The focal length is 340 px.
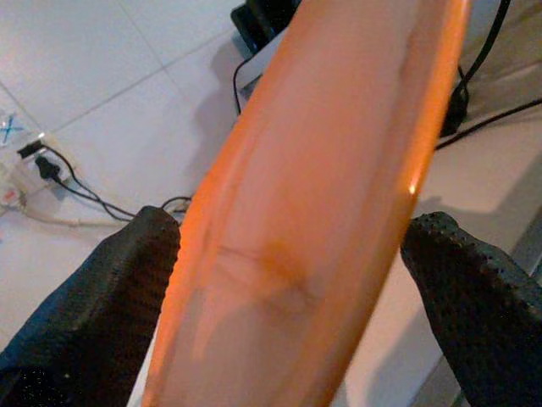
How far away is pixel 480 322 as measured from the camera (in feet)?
0.225

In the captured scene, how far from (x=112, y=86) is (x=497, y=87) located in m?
0.686

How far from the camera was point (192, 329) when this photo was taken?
0.156m

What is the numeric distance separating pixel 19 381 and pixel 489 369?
0.271ft

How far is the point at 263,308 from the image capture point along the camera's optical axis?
11.3 centimetres

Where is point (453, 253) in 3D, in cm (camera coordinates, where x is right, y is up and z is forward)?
(4.3, -1.2, 7.8)

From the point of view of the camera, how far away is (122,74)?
0.724 m

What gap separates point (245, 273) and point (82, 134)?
0.672 meters

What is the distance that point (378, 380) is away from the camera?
0.207 metres

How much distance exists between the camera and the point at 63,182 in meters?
0.622

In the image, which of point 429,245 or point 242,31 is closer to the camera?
point 429,245

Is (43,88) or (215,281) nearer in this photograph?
(215,281)

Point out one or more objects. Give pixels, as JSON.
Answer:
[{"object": "plate", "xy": [313, 195]}]

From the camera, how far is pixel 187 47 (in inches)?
31.09

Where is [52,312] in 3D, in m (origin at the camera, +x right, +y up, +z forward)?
(-0.039, -0.020, 0.061)

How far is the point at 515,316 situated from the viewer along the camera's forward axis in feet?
0.200

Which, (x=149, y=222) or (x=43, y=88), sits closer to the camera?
(x=149, y=222)

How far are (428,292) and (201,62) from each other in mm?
824
